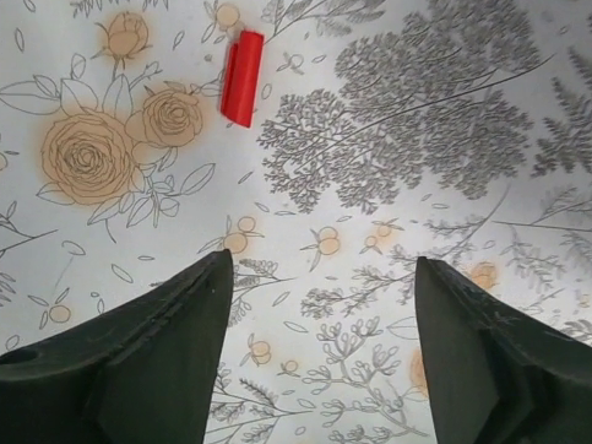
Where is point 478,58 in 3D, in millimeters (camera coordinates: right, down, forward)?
(93, -83, 260)

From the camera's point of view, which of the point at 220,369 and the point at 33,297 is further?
the point at 220,369

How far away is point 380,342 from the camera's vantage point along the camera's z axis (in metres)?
0.29

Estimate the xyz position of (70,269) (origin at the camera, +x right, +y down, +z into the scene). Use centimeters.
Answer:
(-10.5, 2.2, 25.4)

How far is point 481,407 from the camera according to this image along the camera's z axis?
8.4 centimetres

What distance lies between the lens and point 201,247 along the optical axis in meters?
0.26

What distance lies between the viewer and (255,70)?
0.24 m

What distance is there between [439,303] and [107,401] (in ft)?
0.23

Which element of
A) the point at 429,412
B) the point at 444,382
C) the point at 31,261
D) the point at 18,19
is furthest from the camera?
the point at 429,412

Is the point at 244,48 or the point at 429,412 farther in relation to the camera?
the point at 429,412

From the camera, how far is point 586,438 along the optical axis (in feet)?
0.17

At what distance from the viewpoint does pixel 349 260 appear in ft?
0.91

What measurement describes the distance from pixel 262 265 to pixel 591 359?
20.1cm

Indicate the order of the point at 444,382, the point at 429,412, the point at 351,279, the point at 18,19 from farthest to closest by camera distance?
the point at 429,412
the point at 351,279
the point at 18,19
the point at 444,382

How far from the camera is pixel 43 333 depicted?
0.26 meters

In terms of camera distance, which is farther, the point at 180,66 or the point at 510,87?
the point at 510,87

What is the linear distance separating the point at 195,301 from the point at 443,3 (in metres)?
0.20

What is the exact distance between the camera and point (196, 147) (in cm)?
24.9

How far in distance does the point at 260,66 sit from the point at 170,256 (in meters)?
0.10

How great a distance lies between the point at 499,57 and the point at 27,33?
22.0 cm

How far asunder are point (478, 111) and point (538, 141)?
41 mm

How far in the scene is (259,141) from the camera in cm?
25.3

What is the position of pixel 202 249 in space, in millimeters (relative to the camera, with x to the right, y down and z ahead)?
(-45, 13, 262)
